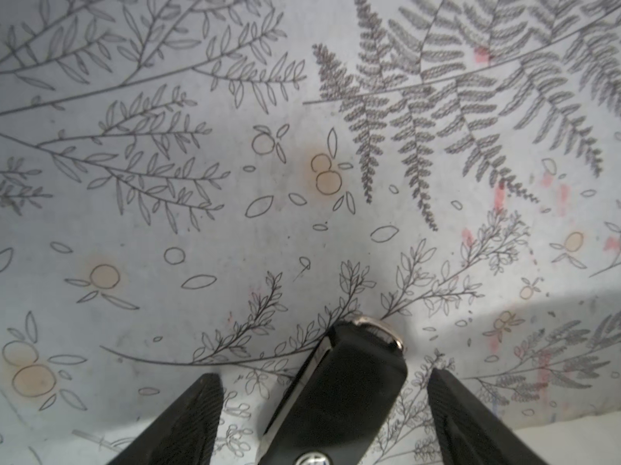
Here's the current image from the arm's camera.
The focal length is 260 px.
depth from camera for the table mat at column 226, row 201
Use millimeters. 88 millimeters.
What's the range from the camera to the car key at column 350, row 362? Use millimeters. 86 millimeters.
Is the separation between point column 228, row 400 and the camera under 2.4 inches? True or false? False.
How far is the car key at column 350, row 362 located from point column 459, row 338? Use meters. 0.054 meters.
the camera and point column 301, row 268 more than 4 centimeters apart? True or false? True.
